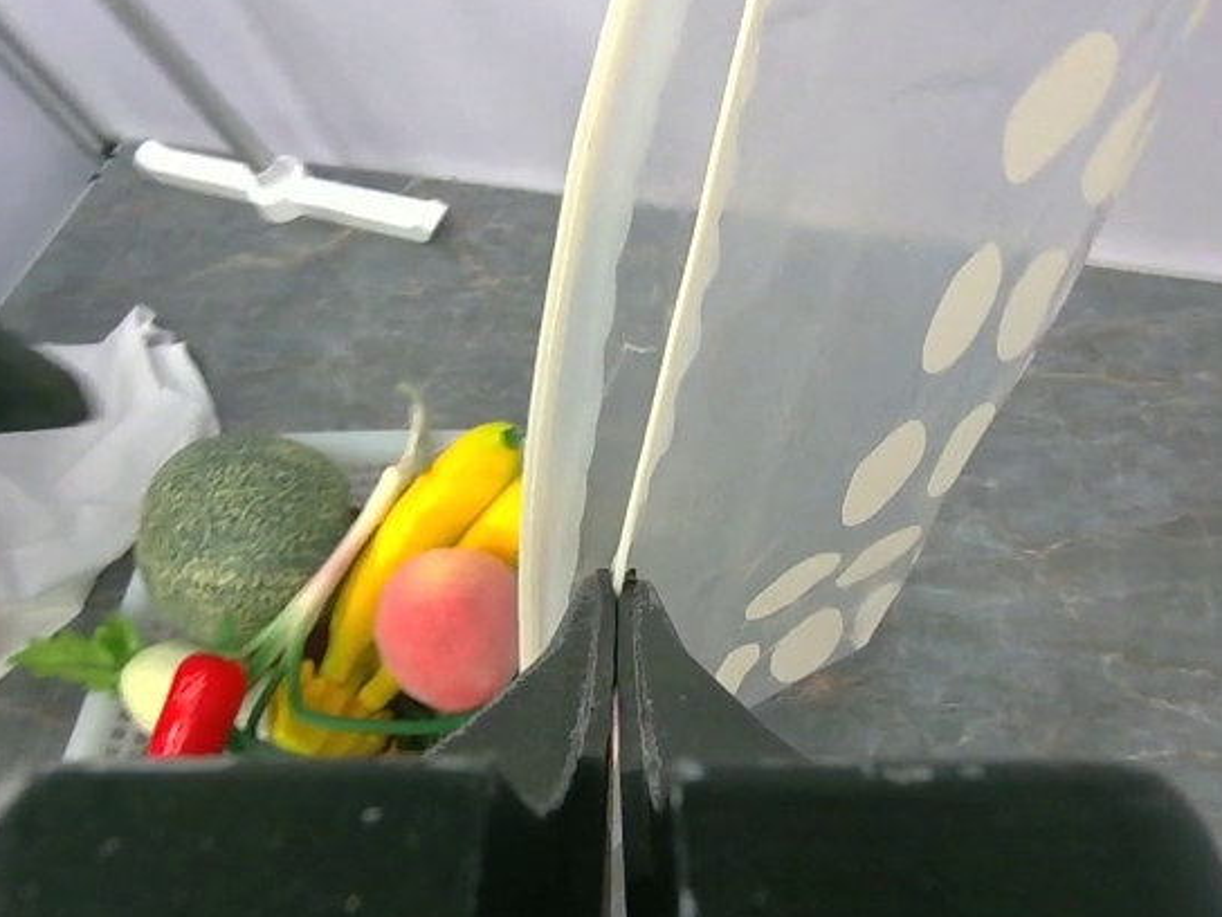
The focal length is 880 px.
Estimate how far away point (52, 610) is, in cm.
63.6
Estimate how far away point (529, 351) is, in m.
0.669
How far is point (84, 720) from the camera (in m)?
0.480
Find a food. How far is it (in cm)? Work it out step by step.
Pixel: (448, 605)
Edge pixels: (445, 549), (445, 711)
Apparent size = 711 − 549 = 162 px
Actual size ≈ 7.6 cm
Distance = focal length × actual size ÷ apparent size = 880 × 7.6 ÷ 162 = 41.3 cm
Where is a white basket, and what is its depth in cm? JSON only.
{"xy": [104, 733], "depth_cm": 48.3}
